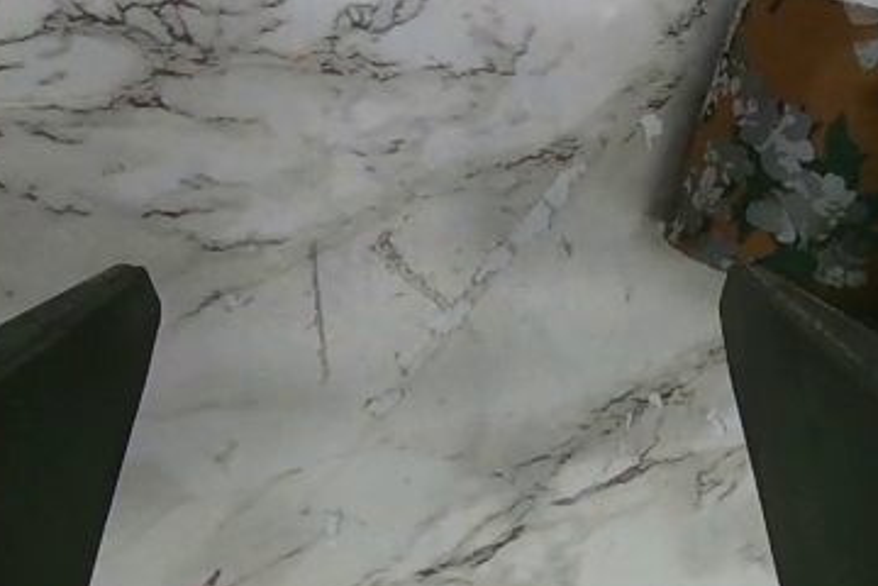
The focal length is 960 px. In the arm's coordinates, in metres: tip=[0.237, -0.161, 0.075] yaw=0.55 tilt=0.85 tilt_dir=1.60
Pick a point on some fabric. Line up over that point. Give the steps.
Fabric: pixel (871, 164)
Going straight down, the gripper lands at: (302, 213)
Gap right in the picture ≈ 0.114 m
Gap up in the picture ≈ 0.009 m
Picture right, in the arm's axes = (cos(yaw), sin(yaw)) = (cos(0.55), sin(0.55)) = (0.853, 0.523)
Picture up, in the arm's axes = (-sin(yaw), cos(yaw)) = (-0.523, 0.853)
Move = gap right · picture right + gap up · picture up = 0.114 · (0.853, 0.523) + 0.009 · (-0.523, 0.853) = (0.093, 0.067) m
Target = tip + move = (0.237, -0.161) + (0.093, 0.067) = (0.330, -0.094) m
Distance to move = √(0.093² + 0.067²) = 0.115 m
Lined up before moving (within 0.02 m)? 0.115 ≥ 0.02, so no
